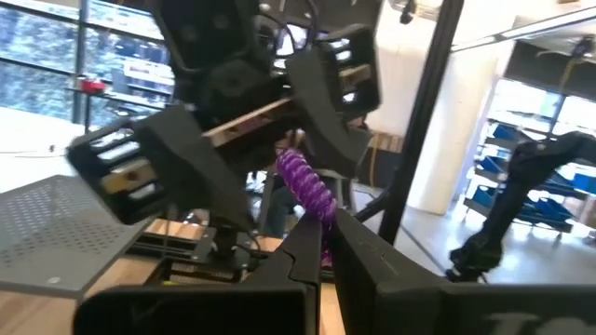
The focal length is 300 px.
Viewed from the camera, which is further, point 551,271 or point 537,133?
point 537,133

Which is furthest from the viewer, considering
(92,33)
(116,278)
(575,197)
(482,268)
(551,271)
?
(575,197)

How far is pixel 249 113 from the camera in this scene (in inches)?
7.00

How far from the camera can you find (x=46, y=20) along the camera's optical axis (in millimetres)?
3878

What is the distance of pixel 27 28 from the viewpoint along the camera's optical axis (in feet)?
12.741

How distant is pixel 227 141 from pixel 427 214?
14.908 feet

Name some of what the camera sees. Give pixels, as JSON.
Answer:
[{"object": "purple coiled band", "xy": [305, 182]}]

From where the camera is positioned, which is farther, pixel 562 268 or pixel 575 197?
pixel 575 197

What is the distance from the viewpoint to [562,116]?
13.582ft

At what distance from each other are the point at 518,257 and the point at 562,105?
2.284 meters

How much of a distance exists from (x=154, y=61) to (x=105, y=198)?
182.22 inches

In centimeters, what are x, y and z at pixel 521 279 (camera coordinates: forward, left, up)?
(290.7, -215.6, -106.7)

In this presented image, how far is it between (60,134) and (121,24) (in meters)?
1.659

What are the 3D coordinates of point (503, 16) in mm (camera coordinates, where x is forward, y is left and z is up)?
(3217, -2195, 1664)

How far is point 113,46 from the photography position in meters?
4.030

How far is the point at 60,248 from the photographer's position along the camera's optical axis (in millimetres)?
370

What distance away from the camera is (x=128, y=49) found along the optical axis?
4051 mm

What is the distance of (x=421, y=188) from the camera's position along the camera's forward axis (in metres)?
4.166
